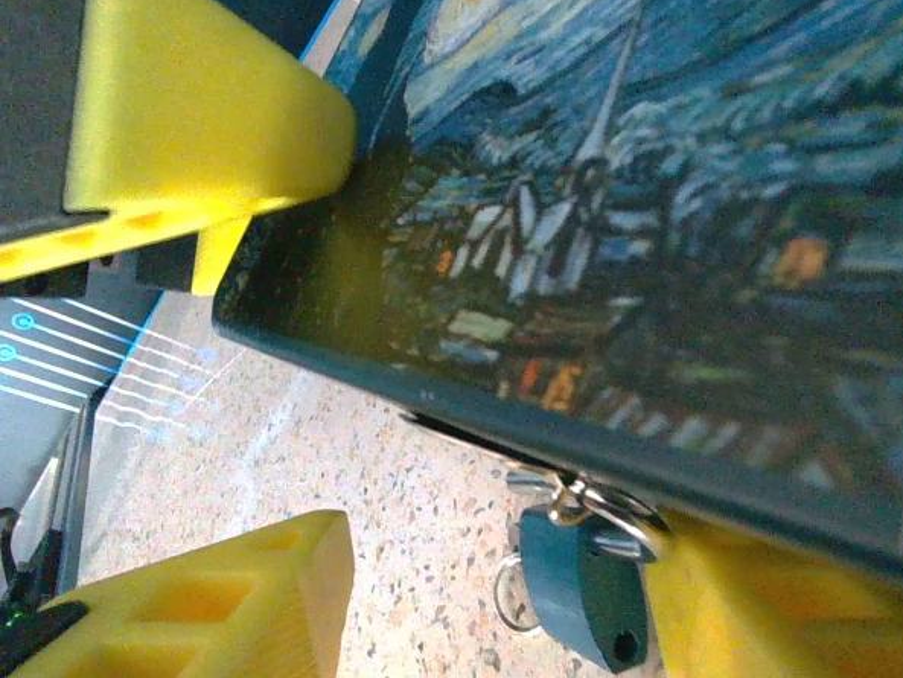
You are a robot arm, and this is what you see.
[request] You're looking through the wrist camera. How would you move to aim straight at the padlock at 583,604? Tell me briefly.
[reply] Adjust 1.4 cm to the right and 1.1 cm down.
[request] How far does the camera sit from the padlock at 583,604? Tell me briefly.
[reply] The depth is 9.5 cm.
